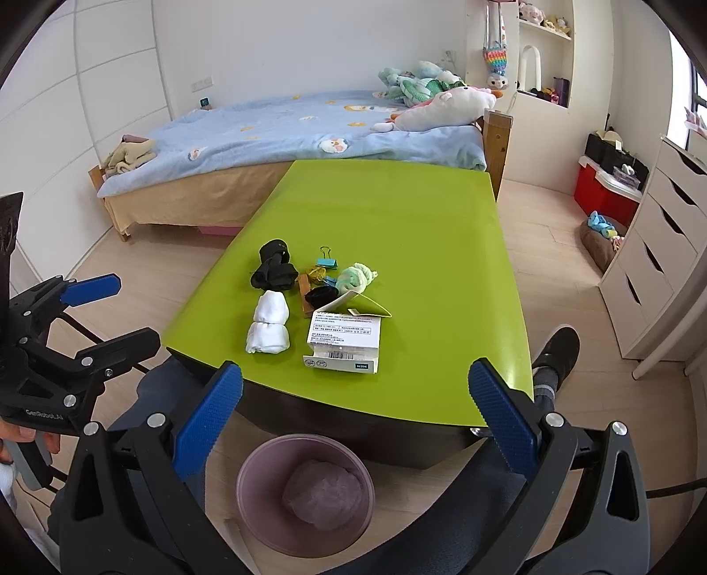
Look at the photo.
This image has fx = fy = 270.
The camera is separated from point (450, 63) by 44.0 inches.
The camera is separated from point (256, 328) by 10.5 inches.
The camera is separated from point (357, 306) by 11.8 inches.
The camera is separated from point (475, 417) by 8.5 inches.
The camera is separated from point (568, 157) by 45.6 inches.
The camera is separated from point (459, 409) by 8.8 inches.
